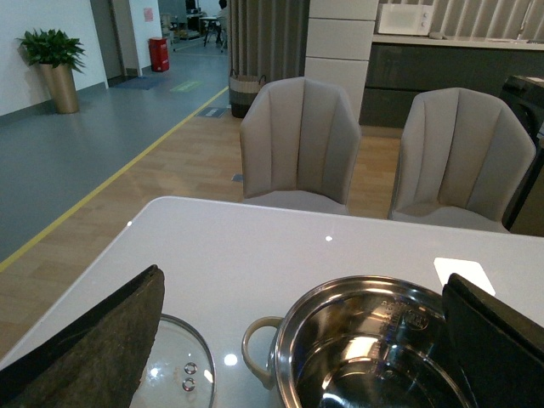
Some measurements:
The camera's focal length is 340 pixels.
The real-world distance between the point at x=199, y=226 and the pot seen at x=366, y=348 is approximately 0.466 m.
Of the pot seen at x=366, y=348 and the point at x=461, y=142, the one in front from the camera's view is the pot seen at x=366, y=348.
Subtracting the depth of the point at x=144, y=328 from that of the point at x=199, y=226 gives 0.681 m.
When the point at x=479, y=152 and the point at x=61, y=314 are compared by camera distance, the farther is the point at x=479, y=152.
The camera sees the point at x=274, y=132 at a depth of 1.411 m.
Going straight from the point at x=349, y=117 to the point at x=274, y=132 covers 0.310 m.
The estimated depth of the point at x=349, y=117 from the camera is 1.287 m.
